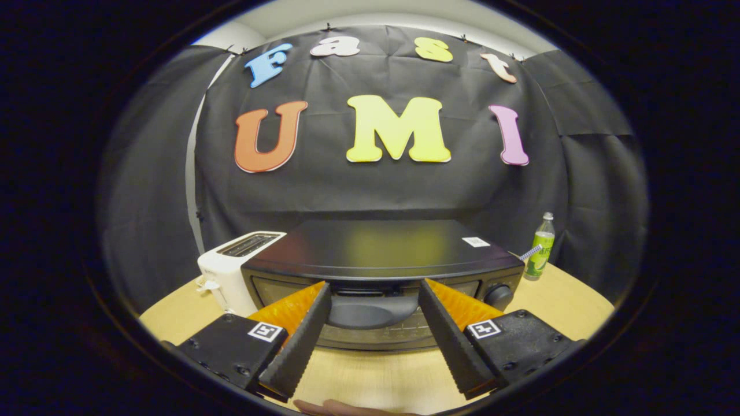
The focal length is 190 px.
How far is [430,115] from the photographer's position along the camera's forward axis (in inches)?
22.95

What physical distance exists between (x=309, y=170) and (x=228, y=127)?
0.49 meters

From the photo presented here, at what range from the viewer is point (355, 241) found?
0.26m

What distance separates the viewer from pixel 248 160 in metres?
0.54

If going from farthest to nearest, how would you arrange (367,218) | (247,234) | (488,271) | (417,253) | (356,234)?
(367,218), (247,234), (356,234), (417,253), (488,271)

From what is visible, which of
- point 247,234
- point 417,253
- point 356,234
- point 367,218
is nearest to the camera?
point 417,253

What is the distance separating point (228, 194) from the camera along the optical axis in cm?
54.6

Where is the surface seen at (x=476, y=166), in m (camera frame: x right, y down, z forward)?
(0.351, -0.196, 0.567)

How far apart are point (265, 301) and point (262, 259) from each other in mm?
62

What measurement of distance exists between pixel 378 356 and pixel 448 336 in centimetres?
21.8

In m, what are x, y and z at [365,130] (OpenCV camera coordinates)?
(-0.033, -0.324, 0.574)

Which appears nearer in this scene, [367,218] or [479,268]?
[479,268]

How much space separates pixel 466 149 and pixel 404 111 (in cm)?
27.1

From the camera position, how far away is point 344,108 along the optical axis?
0.57 m

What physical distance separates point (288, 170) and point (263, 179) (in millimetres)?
100

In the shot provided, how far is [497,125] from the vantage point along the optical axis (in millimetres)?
556

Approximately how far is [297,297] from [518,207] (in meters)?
0.79

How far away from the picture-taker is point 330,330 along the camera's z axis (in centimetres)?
18.2

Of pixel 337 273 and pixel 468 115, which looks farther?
pixel 468 115

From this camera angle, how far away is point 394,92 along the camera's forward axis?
582 millimetres

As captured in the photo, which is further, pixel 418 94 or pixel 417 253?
pixel 418 94

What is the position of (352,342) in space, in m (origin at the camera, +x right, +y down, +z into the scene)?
(-0.030, 0.194, 0.196)

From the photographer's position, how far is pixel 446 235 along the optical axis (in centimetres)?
27.5
